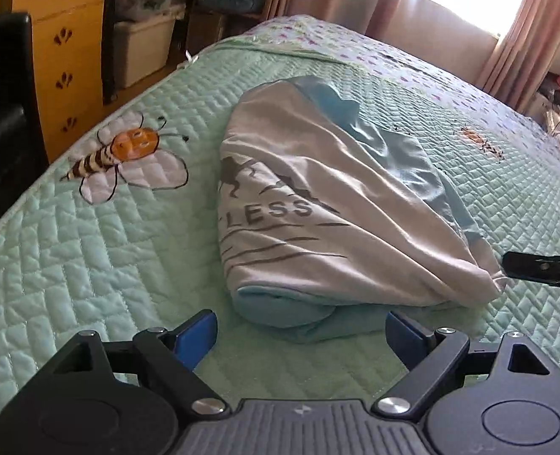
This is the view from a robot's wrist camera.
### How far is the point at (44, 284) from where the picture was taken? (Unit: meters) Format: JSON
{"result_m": 0.153}

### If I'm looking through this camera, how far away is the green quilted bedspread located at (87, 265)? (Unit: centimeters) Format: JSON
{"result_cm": 17.0}

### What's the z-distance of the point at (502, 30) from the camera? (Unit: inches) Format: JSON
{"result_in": 59.5}

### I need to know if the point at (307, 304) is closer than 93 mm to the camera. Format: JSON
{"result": false}

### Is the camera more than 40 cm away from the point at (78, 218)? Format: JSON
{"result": false}

